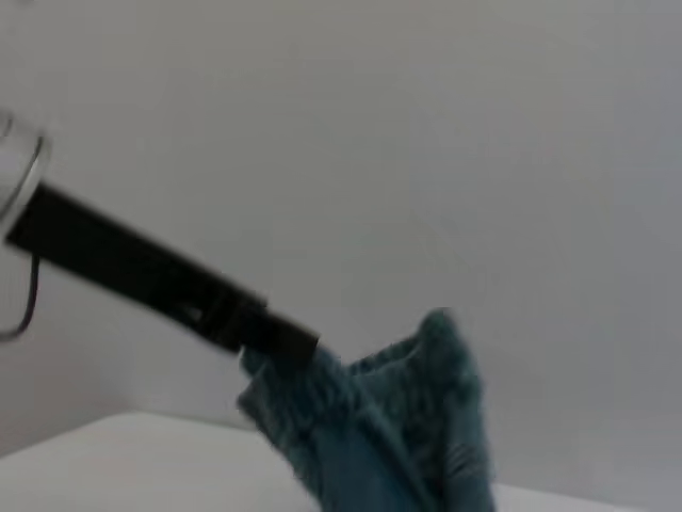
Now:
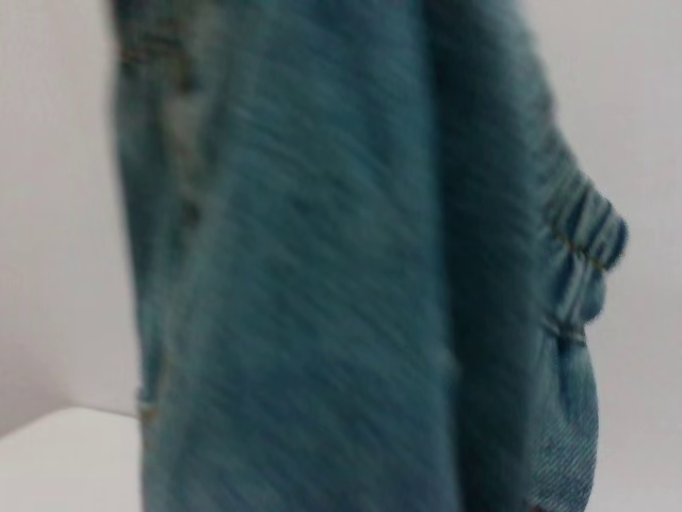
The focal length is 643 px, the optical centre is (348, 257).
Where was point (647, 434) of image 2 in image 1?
[643, 442]
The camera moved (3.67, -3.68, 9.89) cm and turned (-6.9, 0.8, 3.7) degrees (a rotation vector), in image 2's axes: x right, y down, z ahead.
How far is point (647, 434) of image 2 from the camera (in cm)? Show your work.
In image 1: (643, 442)
Lens distortion: small
With the camera's turn undone = (643, 442) rotated by (6.9, -0.8, -3.7) degrees = (634, 341)
Disparity in y = 341 - 434 = -93 px
Pixels from centre = 341 - 257 = 84 px
Depth = (focal length * move down - pixels from centre * move ahead) / disparity = (643 * (-3.68) - 84 * 9.89) / (-93) = (-2366.24 - 830.76) / (-93) = -3197 / (-93) = 34.4 cm
